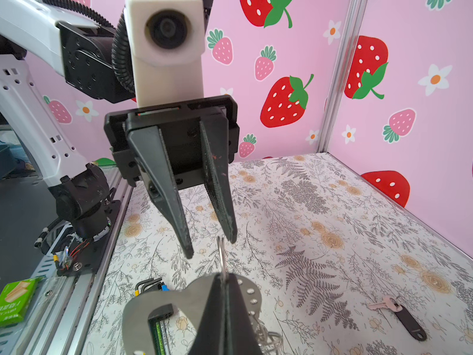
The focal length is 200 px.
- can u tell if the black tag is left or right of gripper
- Confirmed: right.
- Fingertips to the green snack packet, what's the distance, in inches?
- Estimated at 17.2 in.
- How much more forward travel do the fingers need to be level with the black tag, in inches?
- 4.9 in forward.
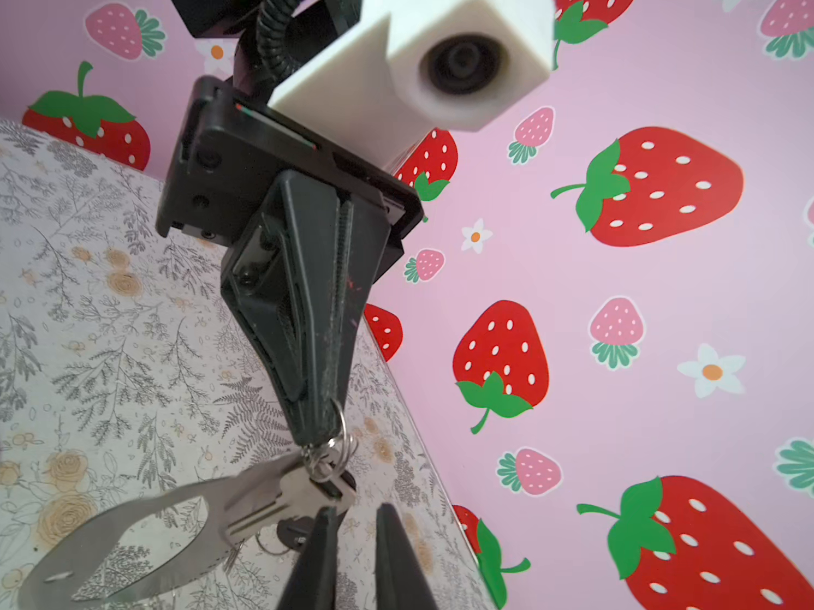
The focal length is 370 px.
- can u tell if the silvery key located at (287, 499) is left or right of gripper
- Confirmed: left.
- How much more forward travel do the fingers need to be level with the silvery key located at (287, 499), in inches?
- 0.9 in forward.
